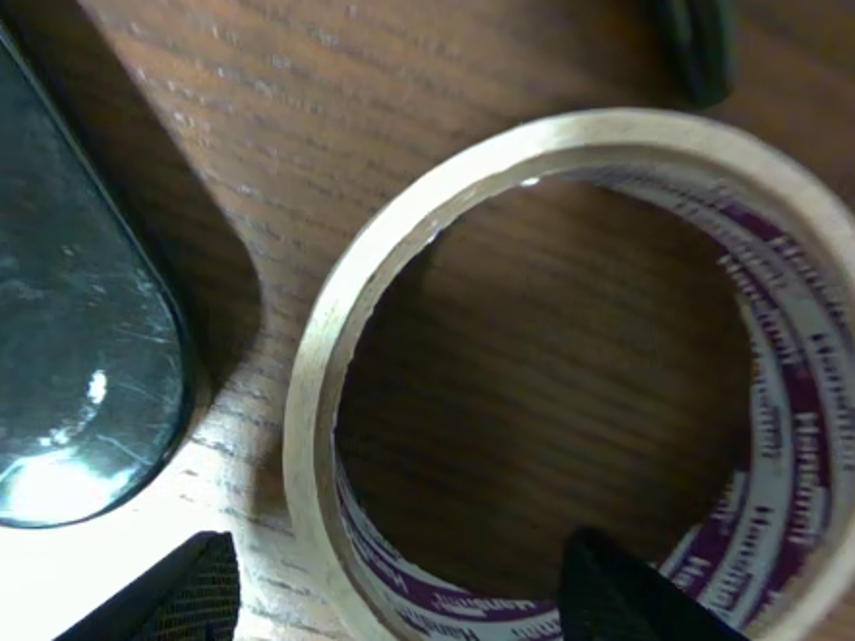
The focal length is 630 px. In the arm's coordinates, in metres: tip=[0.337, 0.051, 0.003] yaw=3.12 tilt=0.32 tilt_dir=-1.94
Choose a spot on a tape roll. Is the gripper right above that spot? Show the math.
Tape roll: pixel (809, 446)
Spot straight below the gripper: (391, 576)
Gap right in the image ≈ 0.068 m
Gap up in the image ≈ 0.018 m
Image right, in the arm's axes = (cos(yaw), sin(yaw)) = (cos(3.12), sin(3.12)) = (-1.000, 0.022)
Image up, in the arm's axes = (-sin(yaw), cos(yaw)) = (-0.022, -1.000)
Move = gap right × image right + gap up × image up = 0.068 × (-1.000, 0.022) + 0.018 × (-0.022, -1.000) = (-0.068, -0.017) m
Target = tip + move = (0.337, 0.051) + (-0.068, -0.017) = (0.269, 0.034) m
Length of the move = √((-0.068)² + (-0.017)²) = 0.070 m
Lined up (within 0.02 m)? 0.070 ≥ 0.02, so no
